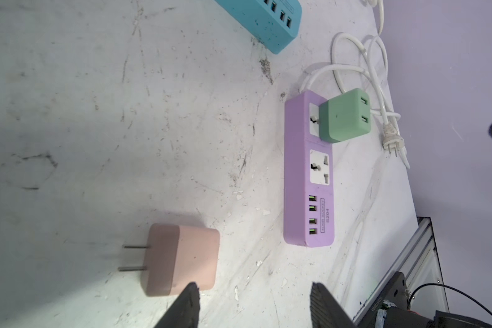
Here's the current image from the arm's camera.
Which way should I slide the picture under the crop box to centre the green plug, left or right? Left.
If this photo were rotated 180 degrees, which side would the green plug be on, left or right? Left.
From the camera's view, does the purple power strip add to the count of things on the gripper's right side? Yes.
